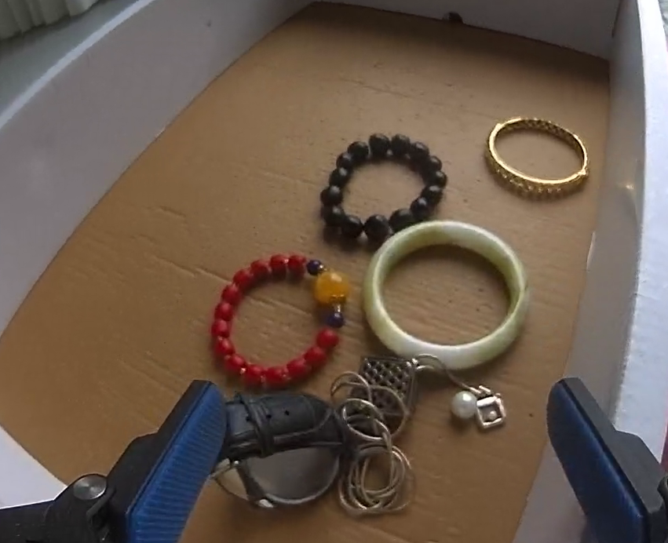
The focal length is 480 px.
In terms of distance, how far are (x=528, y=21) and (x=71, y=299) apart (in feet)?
1.316

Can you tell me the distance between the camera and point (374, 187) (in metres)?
0.275

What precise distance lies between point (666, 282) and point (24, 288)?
1.054 ft

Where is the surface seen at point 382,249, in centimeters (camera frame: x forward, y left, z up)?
(23.5, -2.4, 1.0)

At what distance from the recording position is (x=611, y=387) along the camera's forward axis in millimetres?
107

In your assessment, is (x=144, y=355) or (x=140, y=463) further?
(x=144, y=355)

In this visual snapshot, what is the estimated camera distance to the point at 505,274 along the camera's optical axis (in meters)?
0.224

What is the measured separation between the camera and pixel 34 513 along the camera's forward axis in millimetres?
68

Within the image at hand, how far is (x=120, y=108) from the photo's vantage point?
0.286 metres

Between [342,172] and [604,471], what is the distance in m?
0.227

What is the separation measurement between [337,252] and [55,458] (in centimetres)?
18.5

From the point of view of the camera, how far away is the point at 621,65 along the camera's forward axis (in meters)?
0.258

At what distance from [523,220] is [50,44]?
629 millimetres

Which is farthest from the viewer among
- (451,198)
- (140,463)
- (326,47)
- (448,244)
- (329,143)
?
(326,47)

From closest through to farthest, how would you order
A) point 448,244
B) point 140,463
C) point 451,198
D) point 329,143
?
point 140,463, point 448,244, point 451,198, point 329,143

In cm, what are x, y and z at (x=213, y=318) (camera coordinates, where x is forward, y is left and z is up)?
(23.8, 6.1, -2.3)

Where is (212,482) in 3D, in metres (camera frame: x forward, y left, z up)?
(0.190, 0.054, -0.090)

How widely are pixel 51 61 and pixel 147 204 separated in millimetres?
376

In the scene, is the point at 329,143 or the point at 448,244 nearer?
the point at 448,244

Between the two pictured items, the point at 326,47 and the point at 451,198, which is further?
the point at 326,47

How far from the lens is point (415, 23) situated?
15.23 inches

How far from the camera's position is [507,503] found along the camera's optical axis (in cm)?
17.0

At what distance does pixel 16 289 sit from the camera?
253 millimetres
